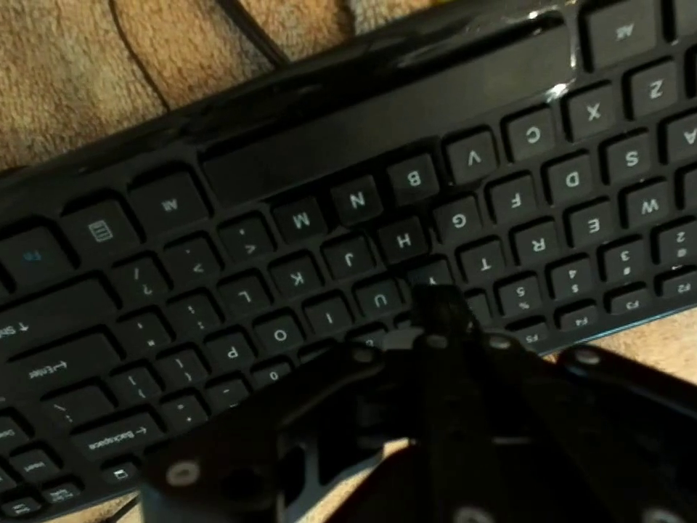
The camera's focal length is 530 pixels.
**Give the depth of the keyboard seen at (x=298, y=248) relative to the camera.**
Approx. 0.18 m.

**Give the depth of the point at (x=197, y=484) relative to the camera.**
Approx. 0.08 m.

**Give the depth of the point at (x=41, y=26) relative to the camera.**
Approx. 0.16 m.

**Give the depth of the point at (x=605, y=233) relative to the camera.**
Approx. 0.18 m.

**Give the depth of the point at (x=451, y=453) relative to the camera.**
Approx. 0.08 m.

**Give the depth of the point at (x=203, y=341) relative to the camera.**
Approx. 0.19 m.

